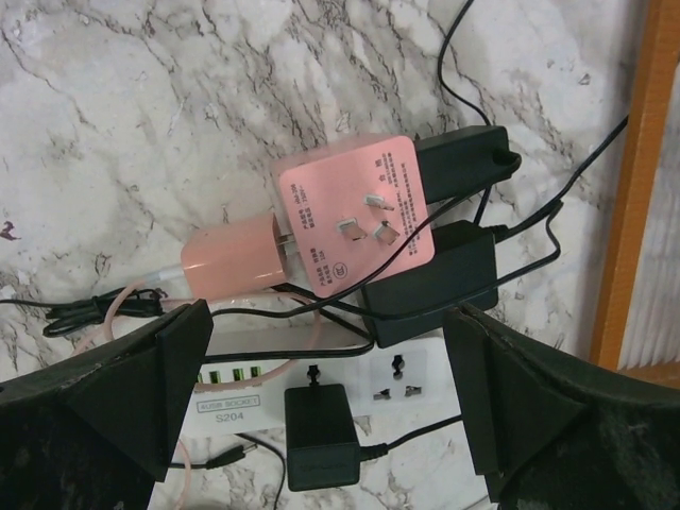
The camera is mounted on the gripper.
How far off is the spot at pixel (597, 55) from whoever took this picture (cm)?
23.8 cm
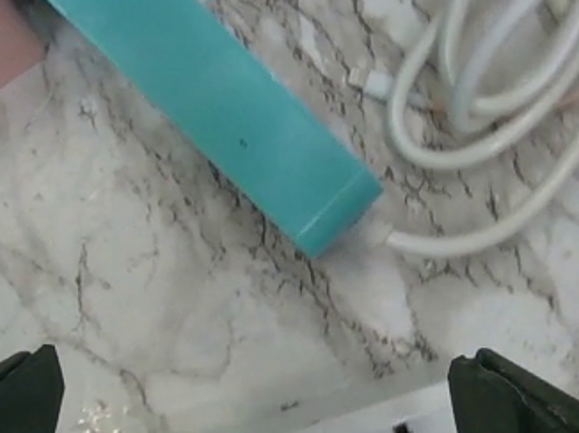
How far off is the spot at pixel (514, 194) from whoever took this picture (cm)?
25.9 cm
